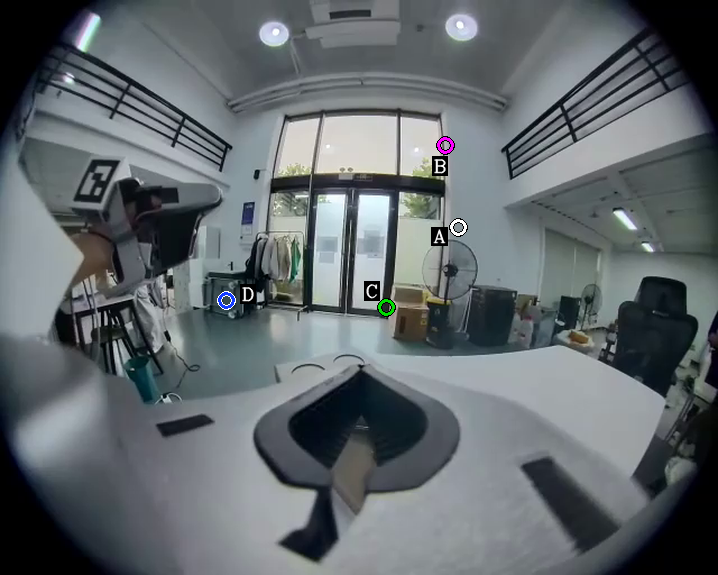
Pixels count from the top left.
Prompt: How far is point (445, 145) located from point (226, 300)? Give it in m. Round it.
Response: Around 5.3 m.

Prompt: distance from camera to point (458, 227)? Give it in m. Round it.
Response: The camera is 2.7 m from point (458, 227).

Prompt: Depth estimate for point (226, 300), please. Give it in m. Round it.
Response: Around 2.7 m.

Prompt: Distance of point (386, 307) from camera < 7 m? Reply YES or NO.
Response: YES

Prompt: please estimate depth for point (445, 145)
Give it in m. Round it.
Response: It's about 2.7 m away.

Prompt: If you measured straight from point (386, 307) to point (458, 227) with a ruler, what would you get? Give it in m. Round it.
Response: About 2.0 m.

